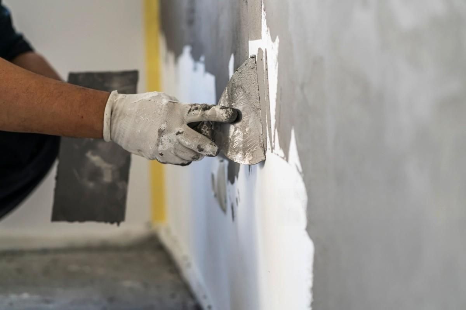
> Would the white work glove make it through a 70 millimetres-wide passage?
no
